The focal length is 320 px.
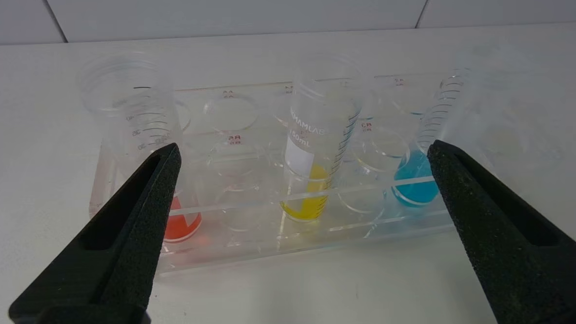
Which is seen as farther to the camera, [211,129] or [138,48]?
[138,48]

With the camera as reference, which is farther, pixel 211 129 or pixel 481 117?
pixel 481 117

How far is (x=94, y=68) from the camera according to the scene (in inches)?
11.62

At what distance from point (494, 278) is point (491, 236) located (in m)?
0.01

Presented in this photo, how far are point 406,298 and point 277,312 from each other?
0.266ft

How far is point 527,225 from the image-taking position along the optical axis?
8.2 cm

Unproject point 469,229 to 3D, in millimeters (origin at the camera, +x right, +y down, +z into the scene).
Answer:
(54, 20, 95)

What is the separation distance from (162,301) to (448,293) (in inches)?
6.98

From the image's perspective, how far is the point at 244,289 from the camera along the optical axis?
192 millimetres

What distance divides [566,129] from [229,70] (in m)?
0.33

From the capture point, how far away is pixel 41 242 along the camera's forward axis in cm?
19.7

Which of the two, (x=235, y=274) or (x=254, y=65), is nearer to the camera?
(x=235, y=274)

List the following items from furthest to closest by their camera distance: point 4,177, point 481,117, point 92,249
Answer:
point 481,117
point 4,177
point 92,249

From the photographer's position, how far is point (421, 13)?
38.5cm

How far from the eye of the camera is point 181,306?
18.2cm

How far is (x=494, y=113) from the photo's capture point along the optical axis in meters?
0.31

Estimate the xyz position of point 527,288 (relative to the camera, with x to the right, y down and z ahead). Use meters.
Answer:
(0.053, 0.028, 0.071)

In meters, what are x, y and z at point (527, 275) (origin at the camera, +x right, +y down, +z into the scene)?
(0.054, 0.025, 0.071)

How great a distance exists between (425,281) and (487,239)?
136mm

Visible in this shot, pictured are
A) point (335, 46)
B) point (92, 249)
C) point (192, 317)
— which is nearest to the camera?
point (92, 249)

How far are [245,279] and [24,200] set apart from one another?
0.541 feet

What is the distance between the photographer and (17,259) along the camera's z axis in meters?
0.19

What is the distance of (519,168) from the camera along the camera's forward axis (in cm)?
27.1
